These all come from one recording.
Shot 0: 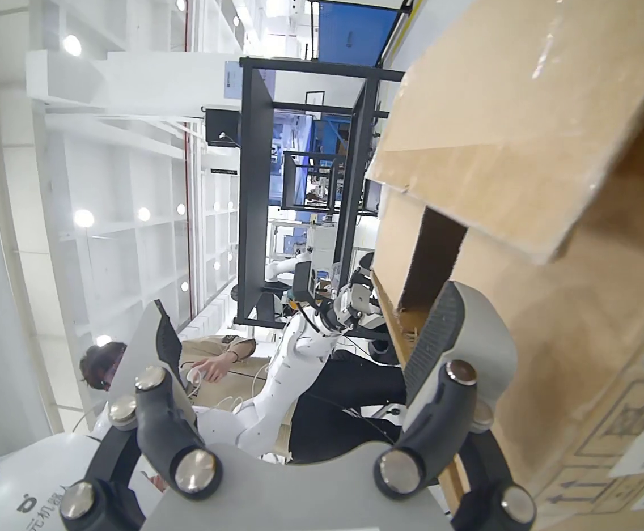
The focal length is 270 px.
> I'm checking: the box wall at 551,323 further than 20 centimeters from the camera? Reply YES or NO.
NO
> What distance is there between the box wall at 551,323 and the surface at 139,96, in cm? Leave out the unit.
406.1
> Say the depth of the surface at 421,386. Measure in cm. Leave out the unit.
8.2
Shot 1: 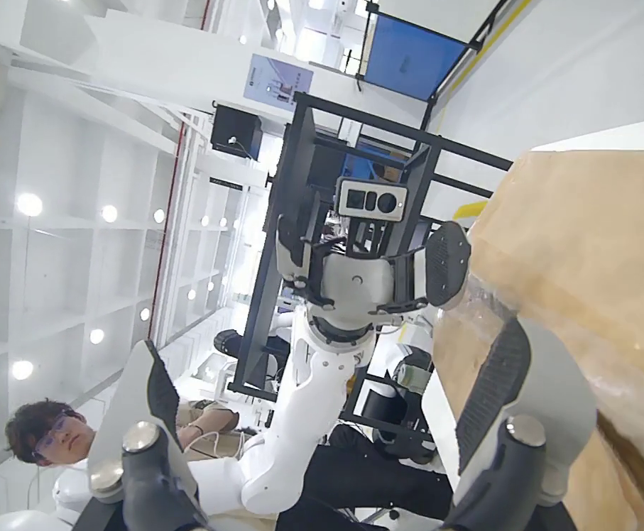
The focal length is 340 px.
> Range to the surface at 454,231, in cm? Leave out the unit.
22.9
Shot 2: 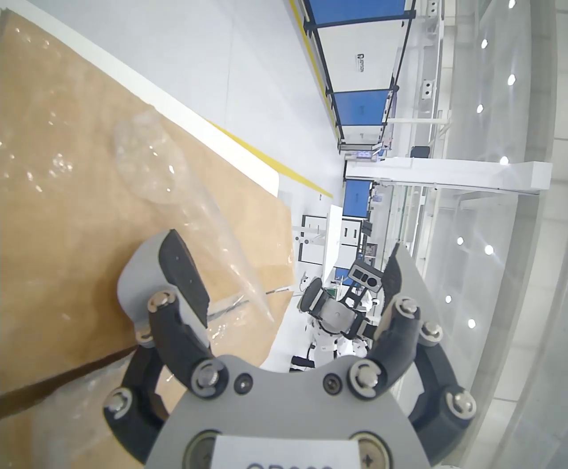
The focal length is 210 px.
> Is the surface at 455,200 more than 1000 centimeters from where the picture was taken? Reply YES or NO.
NO
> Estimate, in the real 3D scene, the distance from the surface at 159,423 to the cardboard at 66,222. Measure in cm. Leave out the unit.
8.0
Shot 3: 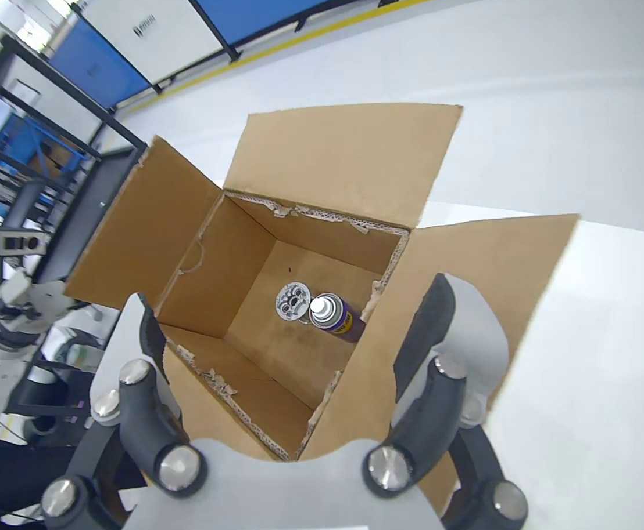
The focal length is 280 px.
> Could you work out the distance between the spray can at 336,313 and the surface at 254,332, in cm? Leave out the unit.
21.1
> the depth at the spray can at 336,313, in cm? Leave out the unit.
31.7
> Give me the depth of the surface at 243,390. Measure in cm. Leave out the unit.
31.9
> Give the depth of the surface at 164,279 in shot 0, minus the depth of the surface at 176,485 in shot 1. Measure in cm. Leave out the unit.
471.3
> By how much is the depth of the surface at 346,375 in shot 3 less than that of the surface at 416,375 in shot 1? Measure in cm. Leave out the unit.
80.8
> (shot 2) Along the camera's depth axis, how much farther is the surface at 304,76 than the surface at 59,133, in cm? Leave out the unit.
237.4
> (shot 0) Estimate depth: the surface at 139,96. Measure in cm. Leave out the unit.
294.5
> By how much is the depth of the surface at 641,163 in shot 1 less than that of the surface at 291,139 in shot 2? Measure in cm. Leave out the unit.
224.9
